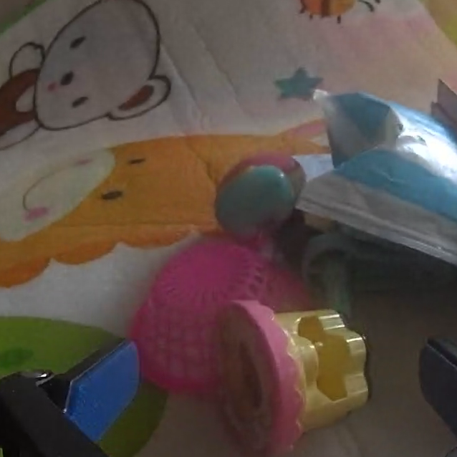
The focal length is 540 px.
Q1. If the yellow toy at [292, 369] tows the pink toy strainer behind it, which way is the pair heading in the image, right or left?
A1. Right

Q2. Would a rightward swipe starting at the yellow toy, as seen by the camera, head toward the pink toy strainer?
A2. No

